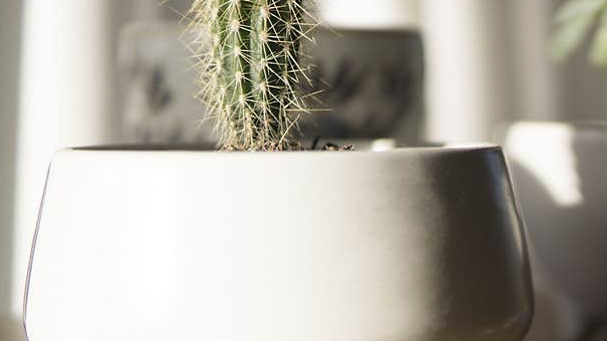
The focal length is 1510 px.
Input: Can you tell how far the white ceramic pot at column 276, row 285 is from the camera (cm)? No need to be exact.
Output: 41
